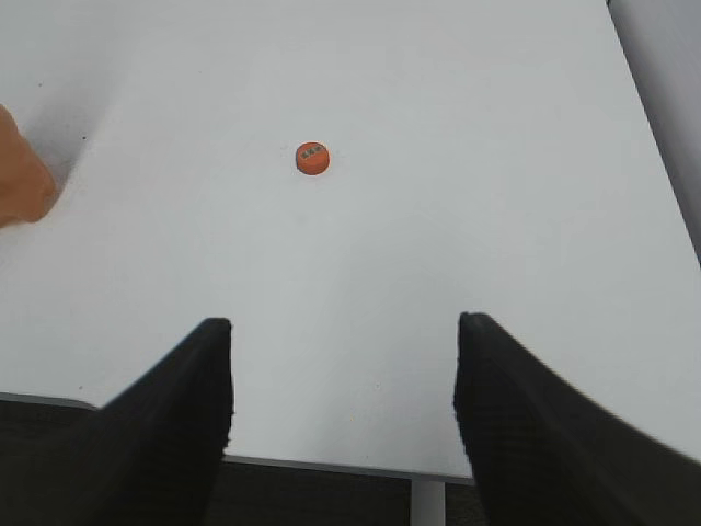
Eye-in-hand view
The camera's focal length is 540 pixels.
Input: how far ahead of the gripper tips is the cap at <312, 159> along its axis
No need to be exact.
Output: 14 in
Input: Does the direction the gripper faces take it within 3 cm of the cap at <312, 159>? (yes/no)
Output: no
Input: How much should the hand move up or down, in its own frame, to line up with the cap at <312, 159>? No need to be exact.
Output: 2 in down
